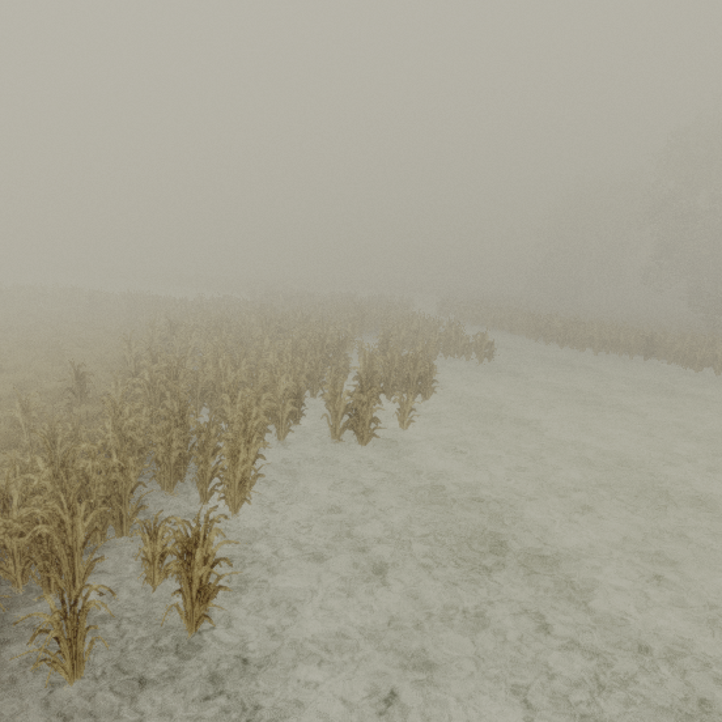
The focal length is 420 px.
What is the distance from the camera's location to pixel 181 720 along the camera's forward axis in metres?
4.33

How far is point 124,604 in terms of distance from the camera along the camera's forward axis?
18.5 feet

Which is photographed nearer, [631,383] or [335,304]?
[631,383]

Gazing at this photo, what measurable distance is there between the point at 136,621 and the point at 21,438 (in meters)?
5.86

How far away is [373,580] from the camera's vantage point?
665 centimetres

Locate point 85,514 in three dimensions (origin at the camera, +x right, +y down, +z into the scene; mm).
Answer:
(-4411, 2469, 6451)

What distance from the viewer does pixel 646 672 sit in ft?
18.2

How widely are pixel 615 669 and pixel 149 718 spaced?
5.74 metres

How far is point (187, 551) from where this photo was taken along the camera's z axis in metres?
4.84

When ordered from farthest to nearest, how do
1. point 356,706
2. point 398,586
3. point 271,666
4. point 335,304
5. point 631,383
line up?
point 335,304 → point 631,383 → point 398,586 → point 271,666 → point 356,706

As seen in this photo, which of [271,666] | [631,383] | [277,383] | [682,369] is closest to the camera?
[271,666]

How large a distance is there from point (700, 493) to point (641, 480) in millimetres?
1201

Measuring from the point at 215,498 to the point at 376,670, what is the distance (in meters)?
4.59

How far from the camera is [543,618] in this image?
20.6ft

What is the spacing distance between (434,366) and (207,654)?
1108cm

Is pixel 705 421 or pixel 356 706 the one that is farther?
pixel 705 421

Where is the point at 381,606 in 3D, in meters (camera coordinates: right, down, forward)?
(0.29, 3.66, 6.15)

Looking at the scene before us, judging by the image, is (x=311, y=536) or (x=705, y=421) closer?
(x=311, y=536)

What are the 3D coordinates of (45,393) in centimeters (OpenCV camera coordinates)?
(-996, 103, 1274)

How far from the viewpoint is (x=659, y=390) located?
19.4 m

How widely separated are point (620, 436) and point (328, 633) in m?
12.0
